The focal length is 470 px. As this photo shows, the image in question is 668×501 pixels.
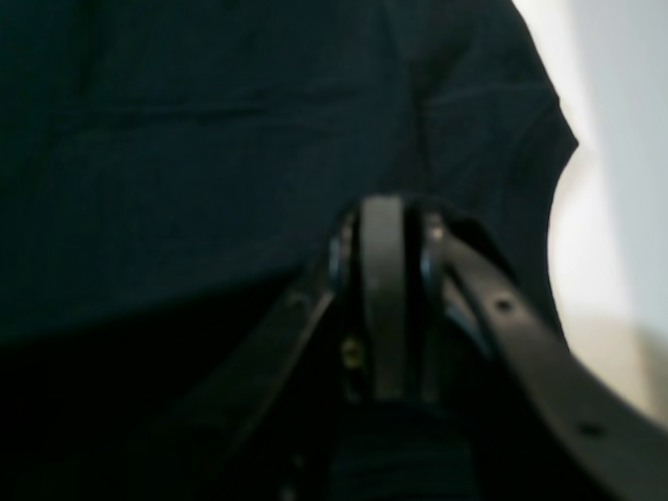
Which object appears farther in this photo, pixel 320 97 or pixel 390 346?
pixel 320 97

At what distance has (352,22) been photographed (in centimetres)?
26.0

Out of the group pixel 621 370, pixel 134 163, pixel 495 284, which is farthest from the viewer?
pixel 134 163

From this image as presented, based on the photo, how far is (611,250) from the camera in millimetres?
200

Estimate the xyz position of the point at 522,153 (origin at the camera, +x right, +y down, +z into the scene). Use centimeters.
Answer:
(9.2, -4.7, 22.2)

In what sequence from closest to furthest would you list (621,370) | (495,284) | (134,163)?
1. (495,284)
2. (621,370)
3. (134,163)

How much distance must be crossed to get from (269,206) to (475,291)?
15.8 cm

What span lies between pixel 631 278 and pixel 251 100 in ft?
0.661

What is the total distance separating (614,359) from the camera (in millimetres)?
184

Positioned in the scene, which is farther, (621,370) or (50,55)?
(50,55)

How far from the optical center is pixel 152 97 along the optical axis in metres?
0.255

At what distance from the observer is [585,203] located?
0.209 m

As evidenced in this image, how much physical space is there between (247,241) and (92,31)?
0.493 feet

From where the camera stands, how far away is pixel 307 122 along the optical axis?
242 mm

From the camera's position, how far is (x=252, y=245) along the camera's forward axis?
222mm

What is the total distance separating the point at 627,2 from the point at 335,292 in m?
0.270

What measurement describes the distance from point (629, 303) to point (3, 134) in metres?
0.307

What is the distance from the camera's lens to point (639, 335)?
186mm

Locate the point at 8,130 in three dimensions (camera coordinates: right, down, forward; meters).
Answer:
(-0.157, -0.058, 0.258)

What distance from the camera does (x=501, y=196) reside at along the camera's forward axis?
21.5 cm

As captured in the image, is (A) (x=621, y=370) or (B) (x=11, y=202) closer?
(A) (x=621, y=370)

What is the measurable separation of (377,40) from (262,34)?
0.061m

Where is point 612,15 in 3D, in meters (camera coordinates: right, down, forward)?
(0.154, -0.131, 0.245)
